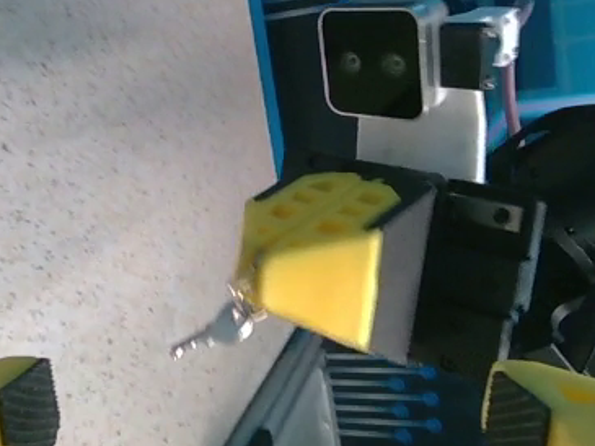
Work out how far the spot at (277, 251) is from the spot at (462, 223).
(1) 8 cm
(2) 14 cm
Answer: 1
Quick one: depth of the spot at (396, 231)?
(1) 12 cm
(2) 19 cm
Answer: 2
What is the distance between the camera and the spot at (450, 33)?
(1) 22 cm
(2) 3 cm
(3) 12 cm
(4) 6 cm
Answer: 1
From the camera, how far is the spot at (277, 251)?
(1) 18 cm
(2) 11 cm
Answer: 1
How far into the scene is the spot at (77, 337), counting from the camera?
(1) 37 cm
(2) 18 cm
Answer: 1
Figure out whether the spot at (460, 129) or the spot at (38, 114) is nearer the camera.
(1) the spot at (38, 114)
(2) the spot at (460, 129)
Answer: 2
